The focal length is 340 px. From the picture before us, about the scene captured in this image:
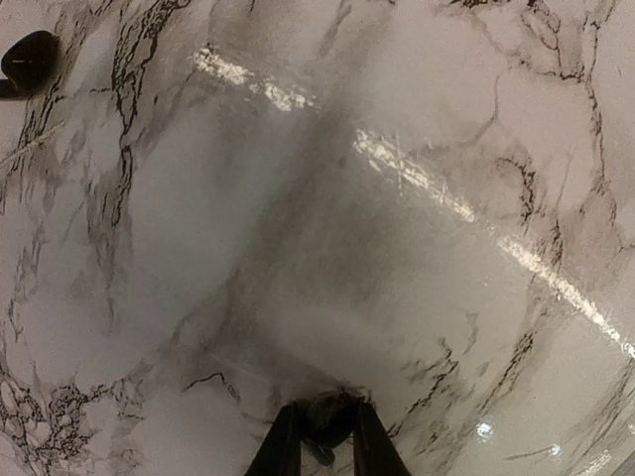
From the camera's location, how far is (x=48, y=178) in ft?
0.234

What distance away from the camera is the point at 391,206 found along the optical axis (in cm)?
7.6

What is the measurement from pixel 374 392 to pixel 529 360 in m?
0.053

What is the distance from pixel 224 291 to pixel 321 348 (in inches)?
1.17

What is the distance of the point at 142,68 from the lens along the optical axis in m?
0.065

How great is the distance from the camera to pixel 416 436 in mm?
99

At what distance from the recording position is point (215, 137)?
71 millimetres

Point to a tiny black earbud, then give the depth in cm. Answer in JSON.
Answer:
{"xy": [327, 416], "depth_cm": 9.2}

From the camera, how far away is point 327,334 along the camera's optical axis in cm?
8.6

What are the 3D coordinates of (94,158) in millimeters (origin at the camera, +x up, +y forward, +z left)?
(22, 71, 59)

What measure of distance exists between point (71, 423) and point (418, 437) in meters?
0.138

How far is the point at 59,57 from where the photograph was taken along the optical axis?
0.062 metres

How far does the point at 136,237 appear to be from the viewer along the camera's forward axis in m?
0.077

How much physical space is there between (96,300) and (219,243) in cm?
4.5

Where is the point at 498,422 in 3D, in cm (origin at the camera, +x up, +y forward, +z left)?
(-6.5, 10.0, -6.4)
